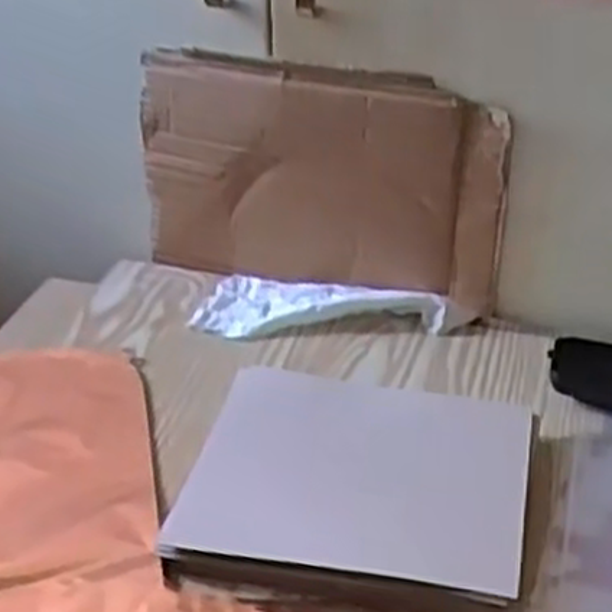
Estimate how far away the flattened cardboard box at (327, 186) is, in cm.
79.2
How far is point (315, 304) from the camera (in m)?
0.785
